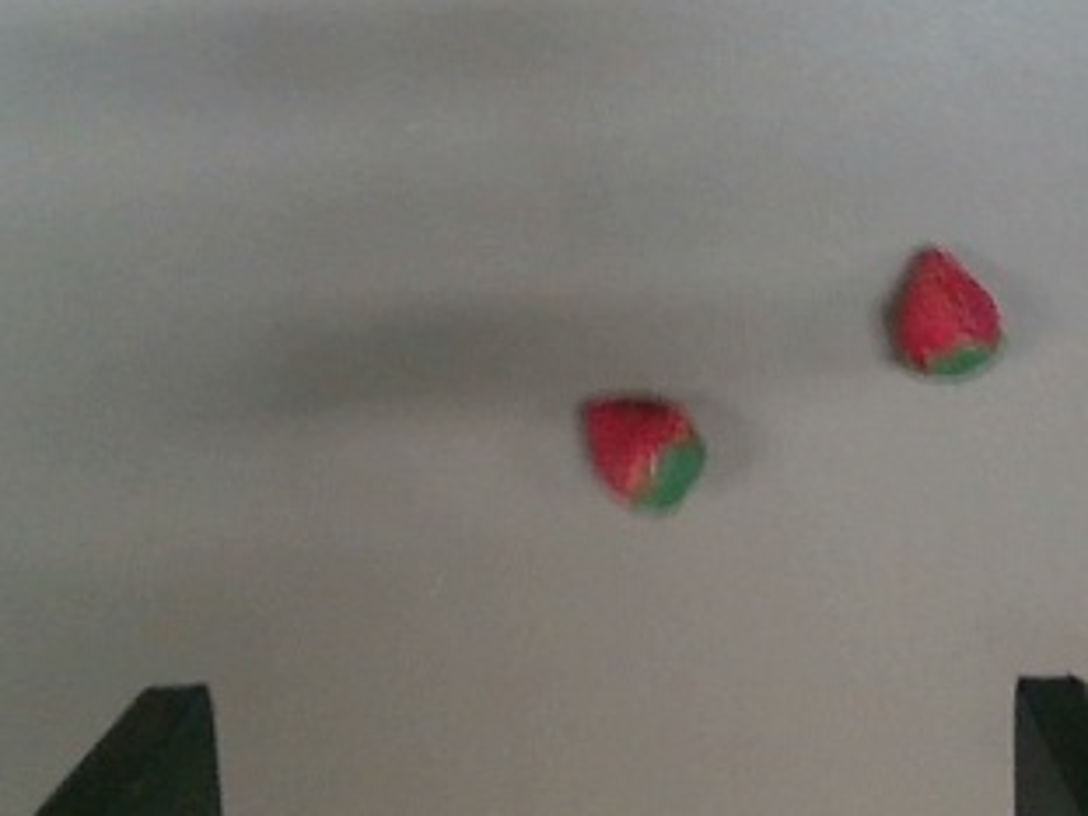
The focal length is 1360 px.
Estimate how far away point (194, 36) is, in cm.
39.3
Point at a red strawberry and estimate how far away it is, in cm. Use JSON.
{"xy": [946, 313], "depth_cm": 39.0}
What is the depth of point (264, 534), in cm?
42.7
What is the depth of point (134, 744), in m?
0.134
